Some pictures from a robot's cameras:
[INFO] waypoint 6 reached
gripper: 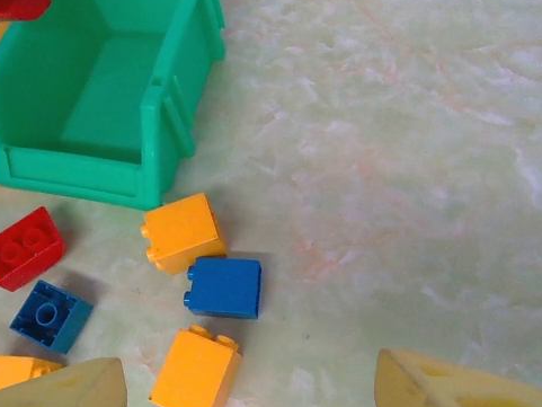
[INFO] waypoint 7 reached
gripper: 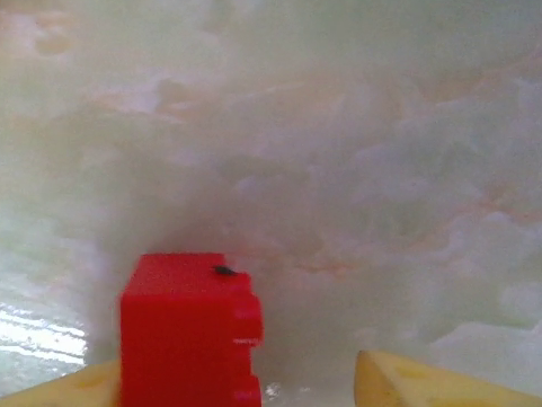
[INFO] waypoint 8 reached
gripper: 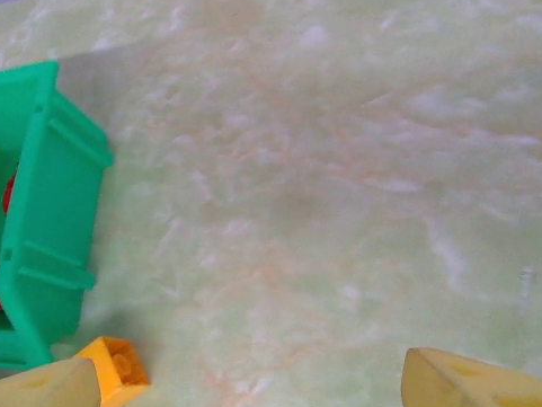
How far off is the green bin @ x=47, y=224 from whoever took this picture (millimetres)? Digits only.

248

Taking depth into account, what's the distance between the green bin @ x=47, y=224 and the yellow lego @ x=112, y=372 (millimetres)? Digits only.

93

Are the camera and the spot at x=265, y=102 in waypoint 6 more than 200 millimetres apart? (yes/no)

yes

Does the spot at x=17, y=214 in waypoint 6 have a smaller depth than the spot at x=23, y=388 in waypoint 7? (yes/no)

no

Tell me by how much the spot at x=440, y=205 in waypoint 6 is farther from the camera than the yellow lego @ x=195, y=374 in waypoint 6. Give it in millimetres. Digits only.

61

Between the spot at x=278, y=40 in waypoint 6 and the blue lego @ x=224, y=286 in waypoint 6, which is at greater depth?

spot at x=278, y=40 in waypoint 6

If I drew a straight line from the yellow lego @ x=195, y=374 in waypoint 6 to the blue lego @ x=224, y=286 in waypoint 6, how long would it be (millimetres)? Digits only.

52

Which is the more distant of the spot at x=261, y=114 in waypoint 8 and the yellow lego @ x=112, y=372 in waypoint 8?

spot at x=261, y=114 in waypoint 8

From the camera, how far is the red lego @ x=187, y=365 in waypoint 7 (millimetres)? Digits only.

68

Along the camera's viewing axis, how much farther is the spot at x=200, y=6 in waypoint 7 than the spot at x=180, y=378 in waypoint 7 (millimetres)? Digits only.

28

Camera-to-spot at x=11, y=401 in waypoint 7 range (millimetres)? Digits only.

68

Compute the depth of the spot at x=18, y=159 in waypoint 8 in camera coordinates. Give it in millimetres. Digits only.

339

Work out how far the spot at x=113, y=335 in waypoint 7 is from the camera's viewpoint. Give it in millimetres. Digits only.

103

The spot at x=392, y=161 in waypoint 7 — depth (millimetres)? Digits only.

106

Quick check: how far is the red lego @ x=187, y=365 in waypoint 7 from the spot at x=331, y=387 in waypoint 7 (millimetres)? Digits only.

55

